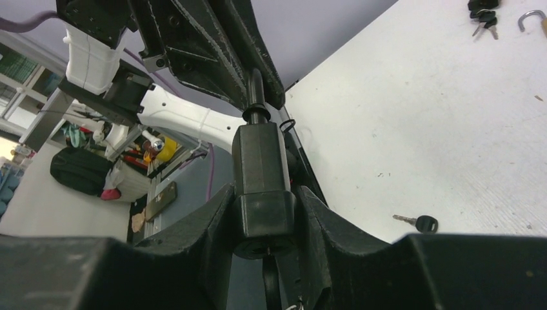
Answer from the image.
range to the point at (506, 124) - 0.40 meters
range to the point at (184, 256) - 0.06 meters
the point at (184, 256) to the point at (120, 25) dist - 0.28 meters
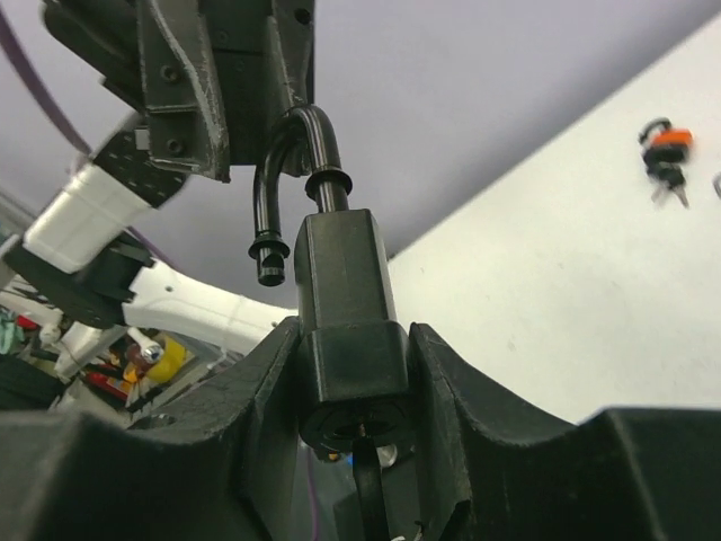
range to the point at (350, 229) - 0.13 meters
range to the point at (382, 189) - 0.79 meters
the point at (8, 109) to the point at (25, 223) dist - 0.15 meters
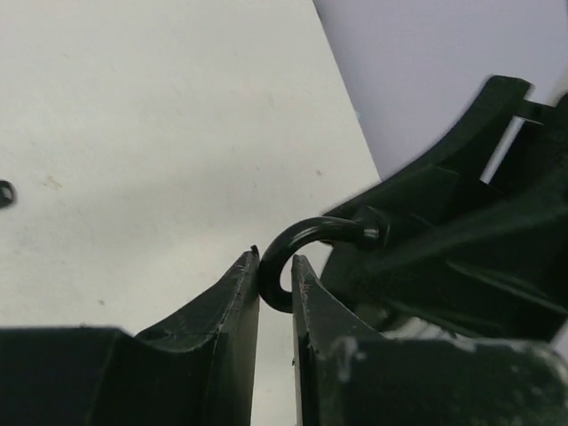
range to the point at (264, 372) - 0.47 meters
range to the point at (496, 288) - 0.15 meters
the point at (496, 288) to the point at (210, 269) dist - 0.37 meters
